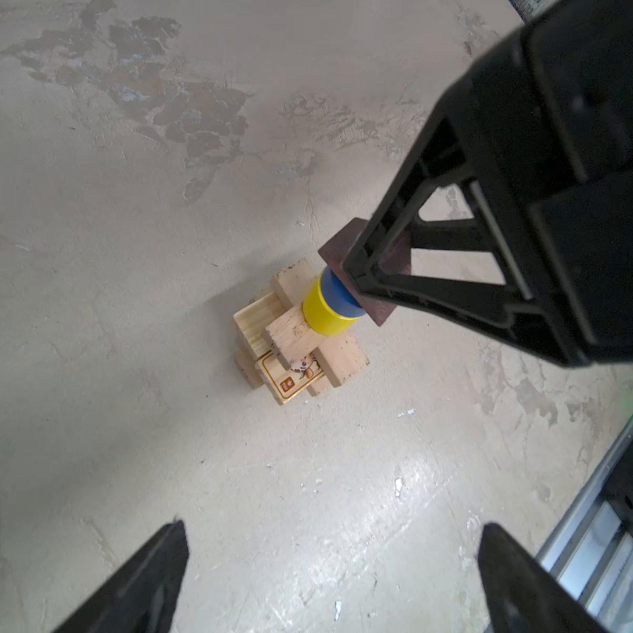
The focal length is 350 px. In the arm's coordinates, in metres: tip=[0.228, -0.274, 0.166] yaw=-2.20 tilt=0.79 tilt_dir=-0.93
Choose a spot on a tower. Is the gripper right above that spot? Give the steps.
Tower: at (301, 352)
Spot straight below the gripper: (262, 452)
Error right in the image ≈ 0.011 m
Error up in the image ≈ 0.053 m
Image right, in the arm's axes = (cos(yaw), sin(yaw)) = (cos(-2.20), sin(-2.20)) = (-0.589, -0.808)
Image up, in the arm's axes = (-sin(yaw), cos(yaw)) = (0.808, -0.589)
Move = error right × image right + error up × image up = 0.011 × (-0.589, -0.808) + 0.053 × (0.808, -0.589) = (0.036, -0.040) m
New position = tip + move = (0.228, -0.274) + (0.036, -0.040) = (0.264, -0.314) m
Length of the move = √(0.036² + (-0.040)²) = 0.054 m
Lined up (within 0.02 m)? 0.054 ≥ 0.02, so no
